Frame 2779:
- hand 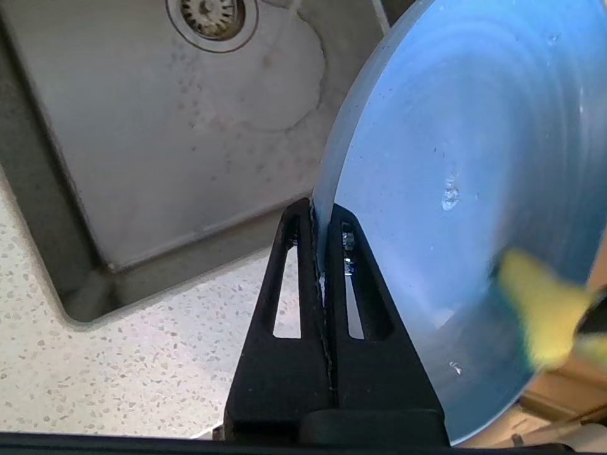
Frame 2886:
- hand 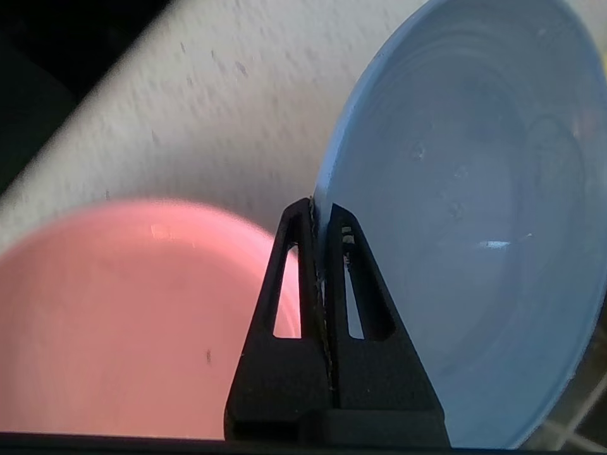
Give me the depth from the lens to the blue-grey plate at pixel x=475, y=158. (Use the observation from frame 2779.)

About 19 centimeters

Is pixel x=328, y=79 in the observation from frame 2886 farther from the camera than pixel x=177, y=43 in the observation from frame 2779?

No

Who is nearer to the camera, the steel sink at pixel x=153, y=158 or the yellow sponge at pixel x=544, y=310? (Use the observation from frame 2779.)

The yellow sponge

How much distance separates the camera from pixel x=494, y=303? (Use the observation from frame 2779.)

About 22 centimeters

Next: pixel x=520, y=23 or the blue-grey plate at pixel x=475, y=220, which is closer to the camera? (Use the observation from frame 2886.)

Pixel x=520, y=23

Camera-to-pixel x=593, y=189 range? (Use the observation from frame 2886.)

About 22 centimeters

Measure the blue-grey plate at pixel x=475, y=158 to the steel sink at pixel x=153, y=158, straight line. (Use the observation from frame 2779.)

About 40 centimeters

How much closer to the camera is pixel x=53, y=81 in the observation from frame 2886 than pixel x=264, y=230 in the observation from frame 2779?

31 centimeters

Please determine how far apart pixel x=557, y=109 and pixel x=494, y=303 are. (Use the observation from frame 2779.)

About 10 centimeters

